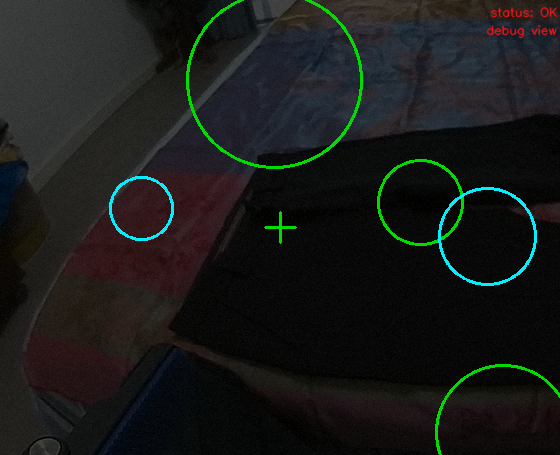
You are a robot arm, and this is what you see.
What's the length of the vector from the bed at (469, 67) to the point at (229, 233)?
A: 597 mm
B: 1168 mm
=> A
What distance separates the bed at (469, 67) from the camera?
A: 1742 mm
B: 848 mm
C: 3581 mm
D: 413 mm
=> B
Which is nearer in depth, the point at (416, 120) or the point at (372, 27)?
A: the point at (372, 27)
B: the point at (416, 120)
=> B
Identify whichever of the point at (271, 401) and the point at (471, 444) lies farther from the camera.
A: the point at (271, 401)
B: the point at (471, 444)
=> A
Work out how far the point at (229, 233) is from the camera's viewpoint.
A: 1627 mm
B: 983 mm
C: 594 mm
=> C
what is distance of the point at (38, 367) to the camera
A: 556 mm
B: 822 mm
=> A
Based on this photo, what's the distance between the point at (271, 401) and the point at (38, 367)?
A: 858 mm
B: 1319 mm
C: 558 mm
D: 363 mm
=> D
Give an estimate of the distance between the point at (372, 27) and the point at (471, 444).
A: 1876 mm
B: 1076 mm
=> B
